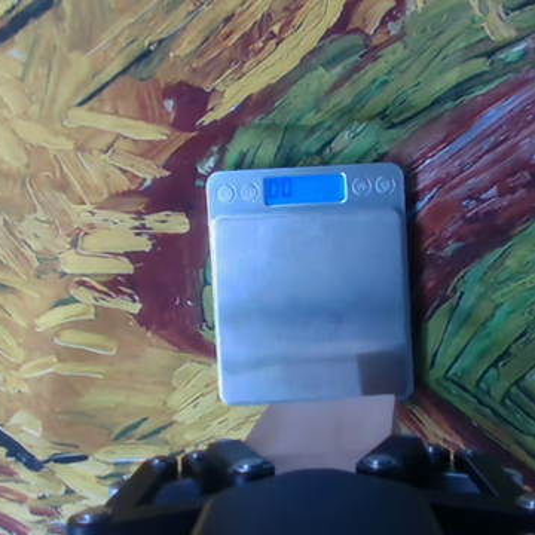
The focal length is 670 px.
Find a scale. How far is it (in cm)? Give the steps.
Location: (311, 303)
Opposite edges: (215, 289), (408, 279)
Span in the image = √((408 − 215)² + (289 − 279)²) = 193 px
Actual span ≈ 9.9 cm
Depth = focal length × actual span / span in the image = 670 × 9.9 / 193 = 34.4 cm
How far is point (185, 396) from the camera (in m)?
0.361
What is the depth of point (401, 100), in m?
0.345
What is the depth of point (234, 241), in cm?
34.2
